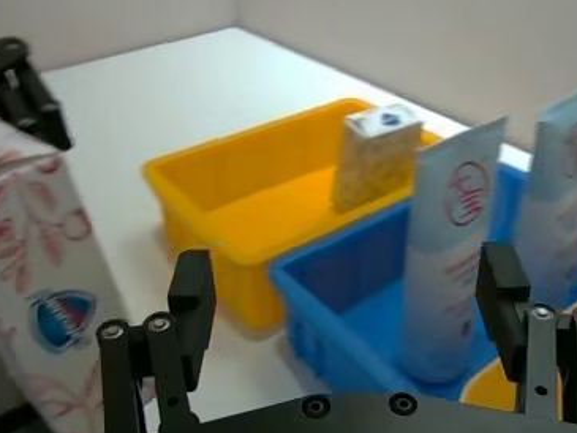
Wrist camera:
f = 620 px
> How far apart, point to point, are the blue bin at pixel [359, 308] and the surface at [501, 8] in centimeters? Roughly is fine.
35 cm
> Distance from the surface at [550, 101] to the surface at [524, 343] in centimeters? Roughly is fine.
53 cm
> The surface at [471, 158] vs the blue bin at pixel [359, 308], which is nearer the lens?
the surface at [471, 158]
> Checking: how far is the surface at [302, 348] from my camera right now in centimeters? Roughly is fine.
41 cm
